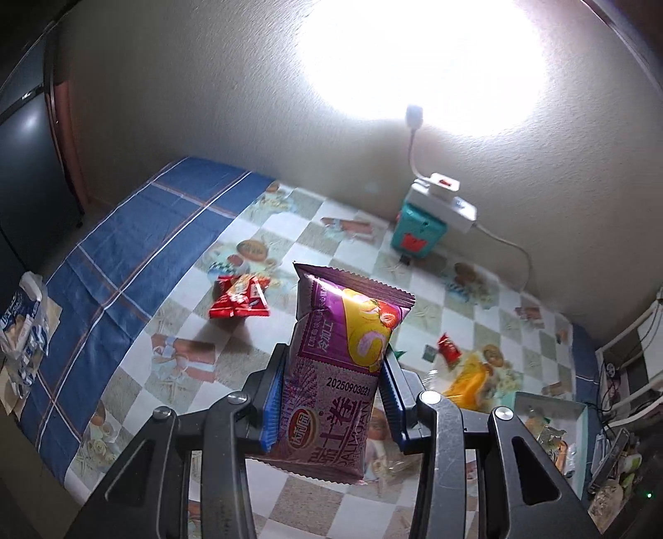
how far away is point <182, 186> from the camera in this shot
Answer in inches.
17.5 in from the camera.
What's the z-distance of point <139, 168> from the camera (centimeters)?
Roughly 59.5 cm from the viewpoint.
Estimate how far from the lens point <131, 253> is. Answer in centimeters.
Its depth is about 32.8 cm.
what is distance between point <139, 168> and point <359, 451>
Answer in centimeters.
I'd say 93.2 cm.
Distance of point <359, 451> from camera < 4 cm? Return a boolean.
False
